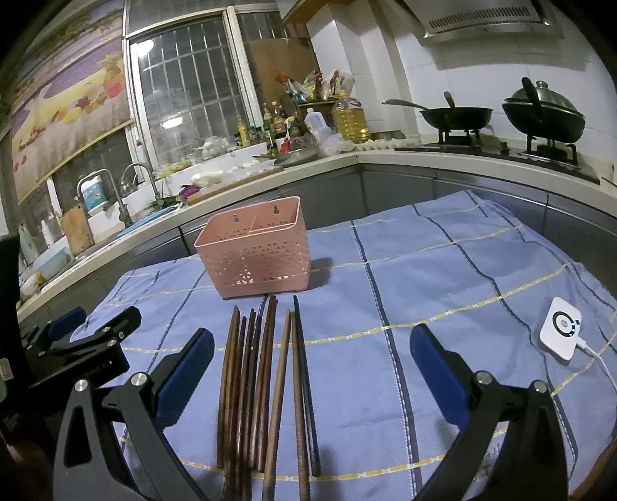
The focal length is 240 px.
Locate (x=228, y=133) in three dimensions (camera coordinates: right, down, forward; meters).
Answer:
(-0.531, -0.851, 1.313)

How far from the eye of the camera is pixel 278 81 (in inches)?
42.21

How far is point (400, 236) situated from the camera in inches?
16.87

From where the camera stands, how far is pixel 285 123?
118.8 centimetres

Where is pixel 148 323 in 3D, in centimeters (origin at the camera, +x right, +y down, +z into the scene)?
(-29.4, 10.8, 34.8)

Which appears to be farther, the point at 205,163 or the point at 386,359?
the point at 205,163

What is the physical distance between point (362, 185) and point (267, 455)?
0.998 m

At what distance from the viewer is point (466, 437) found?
0.038 meters

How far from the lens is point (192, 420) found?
7.60 inches

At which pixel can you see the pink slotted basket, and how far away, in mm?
(257, 254), 327 mm

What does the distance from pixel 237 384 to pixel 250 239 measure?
18.5cm

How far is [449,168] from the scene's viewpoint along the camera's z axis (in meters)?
0.558

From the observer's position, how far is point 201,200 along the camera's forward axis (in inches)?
30.09

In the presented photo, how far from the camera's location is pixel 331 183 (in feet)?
2.973

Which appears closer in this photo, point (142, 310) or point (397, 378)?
point (397, 378)

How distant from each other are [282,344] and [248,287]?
0.405 feet

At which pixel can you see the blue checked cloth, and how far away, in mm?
(444, 278), 298 mm

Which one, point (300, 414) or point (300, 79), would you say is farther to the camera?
point (300, 79)

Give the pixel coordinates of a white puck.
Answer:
(561, 333)

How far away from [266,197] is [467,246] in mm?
664
